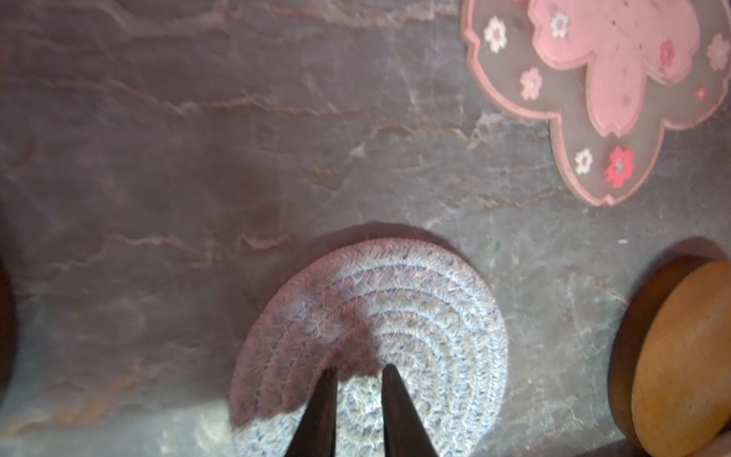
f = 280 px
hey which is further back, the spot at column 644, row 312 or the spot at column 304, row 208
spot at column 644, row 312
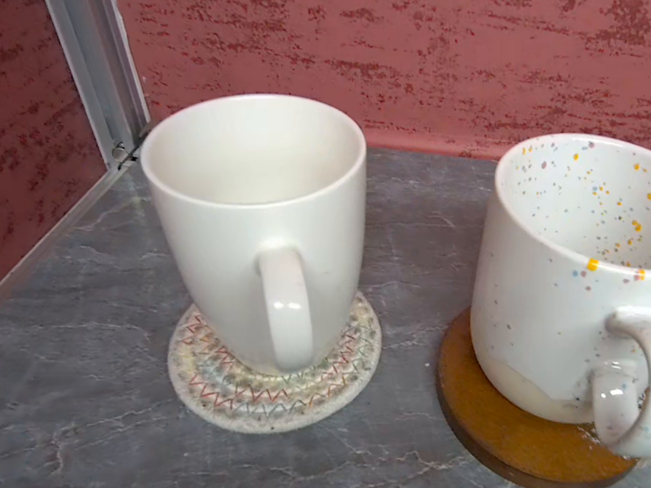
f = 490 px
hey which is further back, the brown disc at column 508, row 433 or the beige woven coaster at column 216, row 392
beige woven coaster
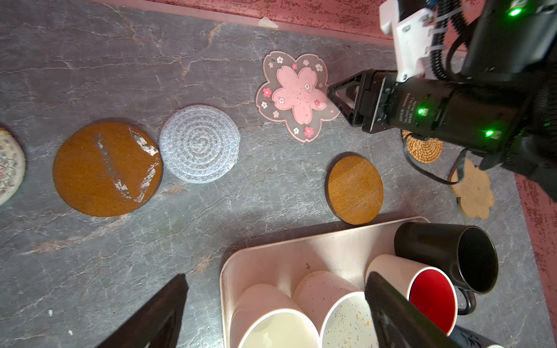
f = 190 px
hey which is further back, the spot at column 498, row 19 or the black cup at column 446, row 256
black cup at column 446, row 256
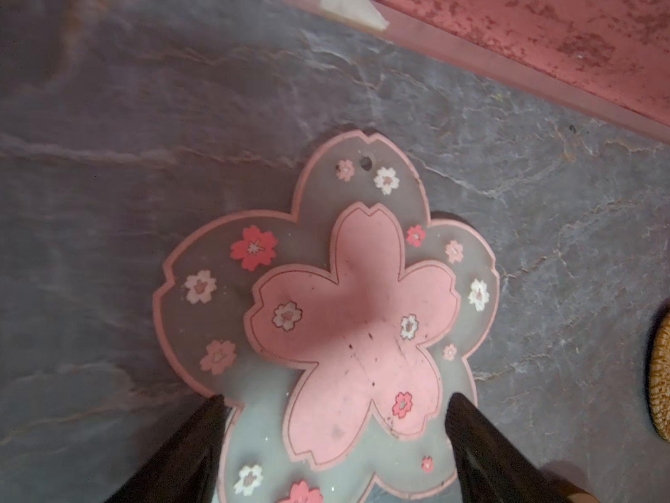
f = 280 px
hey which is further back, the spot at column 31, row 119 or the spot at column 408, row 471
spot at column 408, row 471
